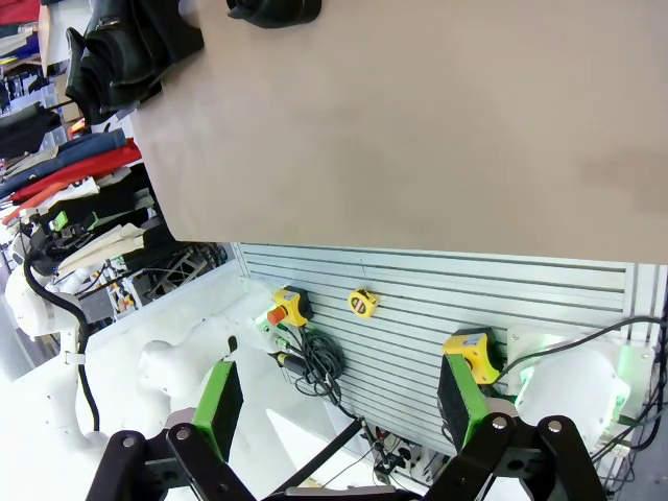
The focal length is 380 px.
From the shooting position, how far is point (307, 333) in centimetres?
98.1

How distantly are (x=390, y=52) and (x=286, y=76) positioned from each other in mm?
170

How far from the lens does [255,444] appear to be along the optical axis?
211.6cm

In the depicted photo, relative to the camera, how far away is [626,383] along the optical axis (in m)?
0.403

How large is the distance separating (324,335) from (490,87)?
0.762 meters

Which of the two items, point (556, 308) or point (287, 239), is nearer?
point (556, 308)

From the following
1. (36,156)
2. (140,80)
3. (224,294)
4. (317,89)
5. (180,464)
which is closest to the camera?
(180,464)

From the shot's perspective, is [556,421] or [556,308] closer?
[556,421]

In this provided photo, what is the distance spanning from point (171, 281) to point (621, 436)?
12.206ft

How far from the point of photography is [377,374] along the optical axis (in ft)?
2.862

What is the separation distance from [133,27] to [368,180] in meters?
0.459

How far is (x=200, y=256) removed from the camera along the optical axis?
11.754 ft

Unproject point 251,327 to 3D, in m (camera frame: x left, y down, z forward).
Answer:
(0.215, 0.185, 0.971)

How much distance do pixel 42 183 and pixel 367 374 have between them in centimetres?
160.6

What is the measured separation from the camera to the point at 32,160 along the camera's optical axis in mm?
1333

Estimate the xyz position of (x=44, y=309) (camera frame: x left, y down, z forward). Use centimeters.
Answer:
(64.5, 11.7, 66.7)

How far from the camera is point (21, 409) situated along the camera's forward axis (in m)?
1.266

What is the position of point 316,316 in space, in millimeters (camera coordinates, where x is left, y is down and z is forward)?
(41, 151, 947)

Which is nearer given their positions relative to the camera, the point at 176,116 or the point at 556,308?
the point at 556,308

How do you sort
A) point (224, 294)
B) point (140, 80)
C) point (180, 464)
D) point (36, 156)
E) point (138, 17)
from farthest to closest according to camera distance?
1. point (224, 294)
2. point (36, 156)
3. point (140, 80)
4. point (138, 17)
5. point (180, 464)

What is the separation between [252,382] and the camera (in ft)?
7.408

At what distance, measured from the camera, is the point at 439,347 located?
2.242ft

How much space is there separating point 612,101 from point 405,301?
0.524 metres
